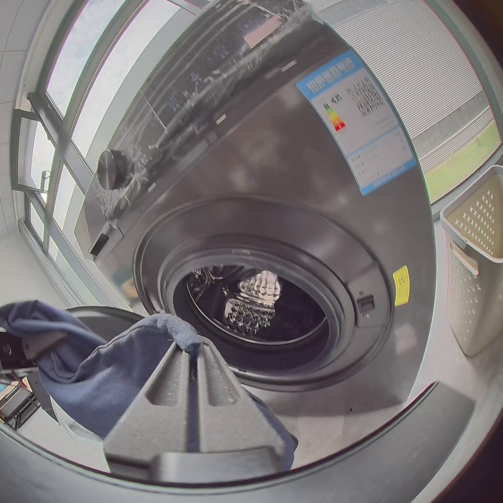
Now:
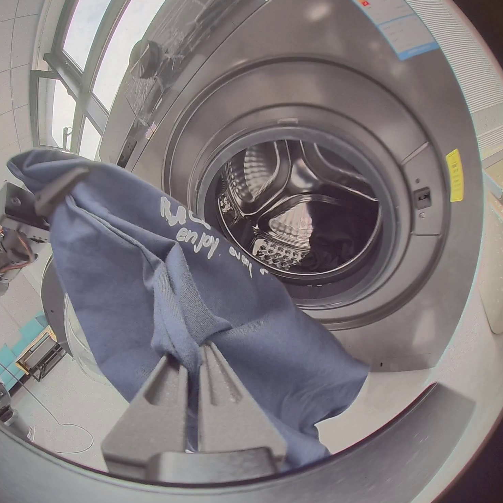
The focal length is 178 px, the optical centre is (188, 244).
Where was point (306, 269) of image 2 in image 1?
[272, 336]
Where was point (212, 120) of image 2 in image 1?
[175, 237]
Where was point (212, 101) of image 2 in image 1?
[175, 222]
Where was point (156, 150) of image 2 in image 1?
[127, 249]
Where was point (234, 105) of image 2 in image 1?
[194, 229]
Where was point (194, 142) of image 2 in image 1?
[161, 250]
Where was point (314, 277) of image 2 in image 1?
[278, 346]
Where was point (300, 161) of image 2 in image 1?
hidden
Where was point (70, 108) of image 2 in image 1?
[49, 152]
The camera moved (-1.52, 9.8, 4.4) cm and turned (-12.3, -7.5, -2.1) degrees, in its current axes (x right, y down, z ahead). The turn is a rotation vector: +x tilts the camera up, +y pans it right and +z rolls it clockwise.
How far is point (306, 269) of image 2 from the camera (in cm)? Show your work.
Same point in image 1: (272, 336)
Lens distortion: too large to triangulate
Depth by eye ≈ 35.7 cm
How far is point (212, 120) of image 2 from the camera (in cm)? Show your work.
Same point in image 1: (175, 237)
Lens distortion: too large to triangulate
Depth by eye ≈ 20.4 cm
